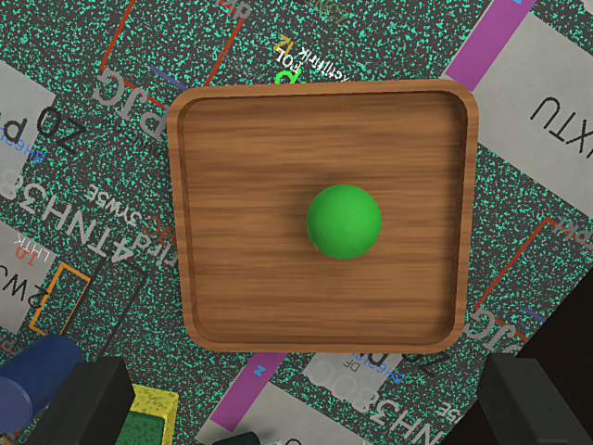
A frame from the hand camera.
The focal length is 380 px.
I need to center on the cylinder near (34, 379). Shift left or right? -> left
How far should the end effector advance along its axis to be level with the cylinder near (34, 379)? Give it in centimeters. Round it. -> roughly 8 centimeters
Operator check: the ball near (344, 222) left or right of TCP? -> right
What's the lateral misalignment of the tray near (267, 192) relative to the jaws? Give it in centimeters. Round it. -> 2 centimeters to the left
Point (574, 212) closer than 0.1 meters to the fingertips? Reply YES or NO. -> NO
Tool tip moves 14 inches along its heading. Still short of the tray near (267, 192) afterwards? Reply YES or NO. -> NO
